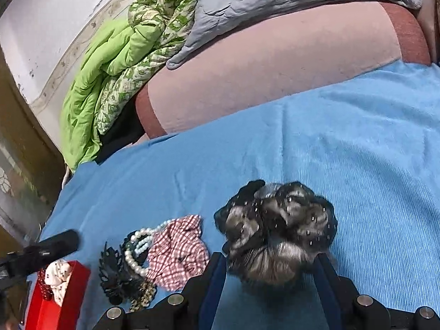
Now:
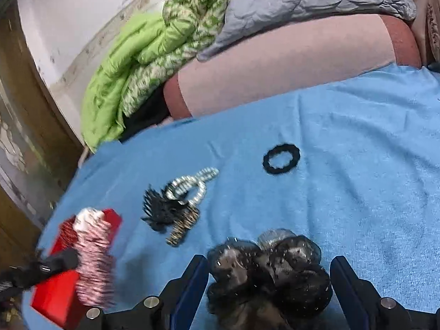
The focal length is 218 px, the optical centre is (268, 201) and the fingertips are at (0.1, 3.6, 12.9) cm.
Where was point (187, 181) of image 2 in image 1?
[147, 236]
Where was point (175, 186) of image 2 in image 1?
[134, 242]
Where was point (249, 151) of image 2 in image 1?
[218, 191]
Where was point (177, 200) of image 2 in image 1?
[134, 268]
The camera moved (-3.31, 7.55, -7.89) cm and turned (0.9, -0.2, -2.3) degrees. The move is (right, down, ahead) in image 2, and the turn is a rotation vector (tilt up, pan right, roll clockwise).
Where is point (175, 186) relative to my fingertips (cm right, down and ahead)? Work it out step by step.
In image 1: (134, 242)
Lens distortion: too large to triangulate
Depth ≈ 33.1 cm
Right of the camera ≈ -15.3 cm
Down from the camera ≈ -2.4 cm
From the fingertips = (right, down, depth) - fingertips = (-15.3, -2.4, 33.1) - (0.1, 3.6, 12.9) = (-15.4, -6.0, 20.2) cm
Between the fingers? no
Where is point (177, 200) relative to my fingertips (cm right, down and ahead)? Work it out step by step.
In image 1: (134, 268)
Lens distortion: too large to triangulate
Depth ≈ 27.5 cm
Right of the camera ≈ -12.3 cm
Down from the camera ≈ 0.0 cm
From the fingertips = (right, down, depth) - fingertips = (-12.3, 0.0, 27.5) - (0.1, 3.6, 12.9) = (-12.4, -3.6, 14.6) cm
Between the fingers? no
